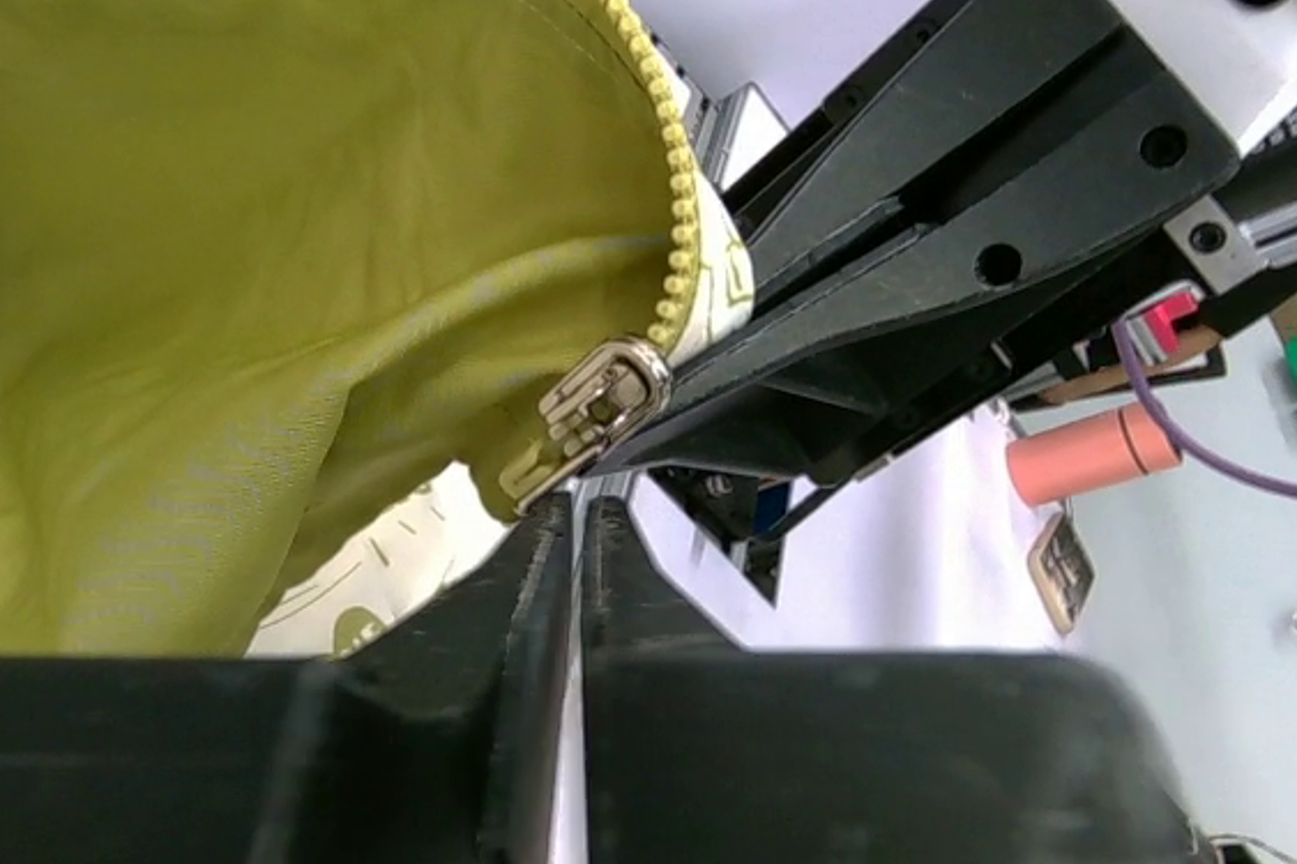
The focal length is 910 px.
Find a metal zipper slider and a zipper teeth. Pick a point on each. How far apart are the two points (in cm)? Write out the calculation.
Metal zipper slider: pixel (616, 390), depth ≈ 13.5 cm
Zipper teeth: pixel (678, 298), depth ≈ 14.0 cm
Offset in the image plane ≈ 1.7 cm
Depth offset = 14.0 − 13.5 = 0.5 cm
Distance = √(offset in the image plane² + depth offset²) = √(1.7² + 0.5²) = 1.8 cm
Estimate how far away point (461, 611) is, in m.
0.095
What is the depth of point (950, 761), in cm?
3.3
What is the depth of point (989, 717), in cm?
3.4
